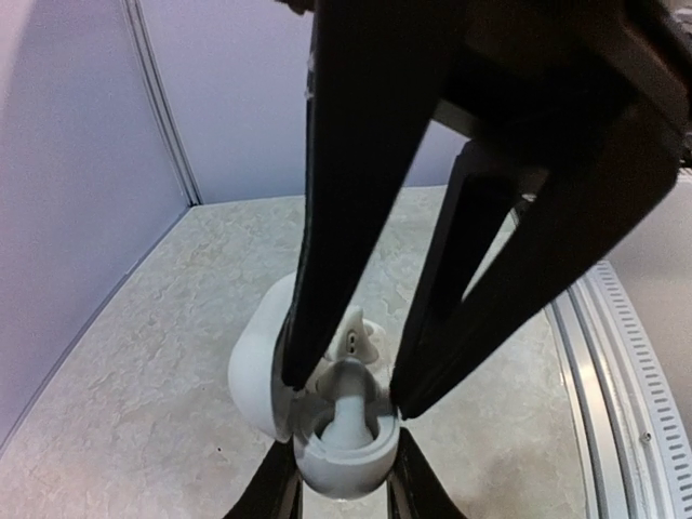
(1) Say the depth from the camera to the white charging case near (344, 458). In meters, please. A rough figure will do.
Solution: Approximately 0.07 m.
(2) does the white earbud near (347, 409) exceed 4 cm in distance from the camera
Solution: Yes.
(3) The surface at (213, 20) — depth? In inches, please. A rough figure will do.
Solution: Approximately 25 in.
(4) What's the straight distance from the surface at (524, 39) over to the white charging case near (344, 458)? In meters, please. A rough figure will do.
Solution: Approximately 0.08 m.
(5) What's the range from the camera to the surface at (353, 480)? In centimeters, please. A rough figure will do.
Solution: Approximately 7 cm.
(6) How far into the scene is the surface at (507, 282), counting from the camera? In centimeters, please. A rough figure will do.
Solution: Approximately 6 cm.
